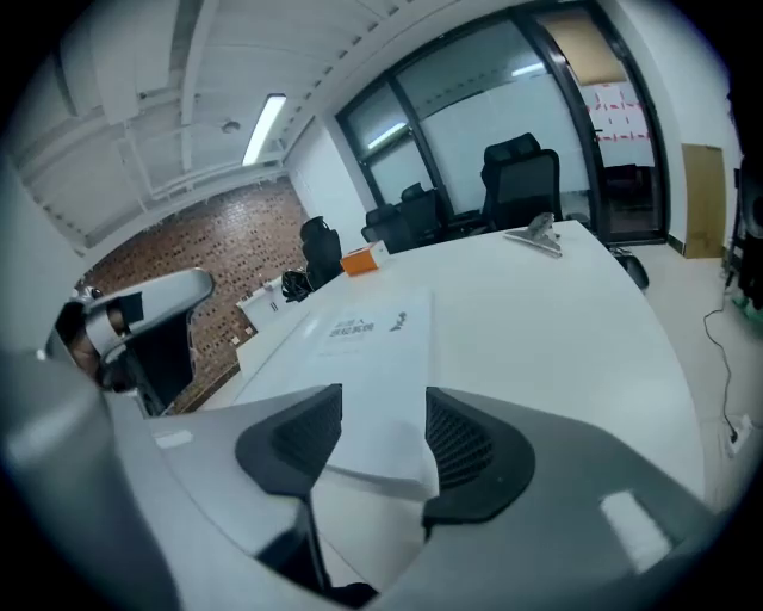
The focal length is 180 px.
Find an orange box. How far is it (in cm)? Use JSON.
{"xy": [364, 259], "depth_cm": 57.3}
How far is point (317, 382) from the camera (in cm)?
19.7
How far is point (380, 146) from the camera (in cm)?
187.5
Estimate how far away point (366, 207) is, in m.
2.257
